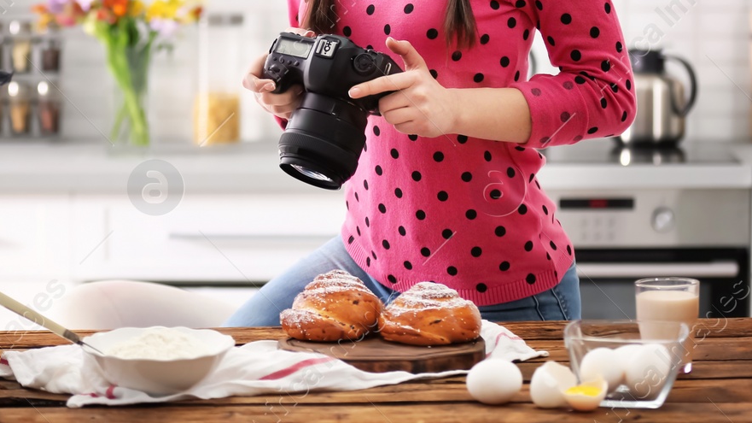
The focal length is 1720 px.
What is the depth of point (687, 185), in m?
3.35
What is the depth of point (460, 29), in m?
2.07
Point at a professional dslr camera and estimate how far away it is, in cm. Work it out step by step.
Location: (324, 103)
Edge pixels: (323, 188), (326, 33)
Size in the image = √((326 − 323)² + (188 − 33)²) = 155 px
True size ≈ 16.4 cm
Depth = focal length × true size ÷ size in the image = 1720 × 16.4 ÷ 155 = 182.0 cm
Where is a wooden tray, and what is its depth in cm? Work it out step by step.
Location: (394, 354)
Edge pixels: (279, 348), (479, 359)
Size in the image = √((479 − 279)² + (359 − 348)²) = 200 px
True size ≈ 20.3 cm
Depth = focal length × true size ÷ size in the image = 1720 × 20.3 ÷ 200 = 174.6 cm
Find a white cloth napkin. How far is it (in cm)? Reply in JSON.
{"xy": [228, 373], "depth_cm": 169.1}
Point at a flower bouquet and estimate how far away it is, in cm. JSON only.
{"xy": [126, 26], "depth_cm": 367.3}
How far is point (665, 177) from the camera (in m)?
3.34
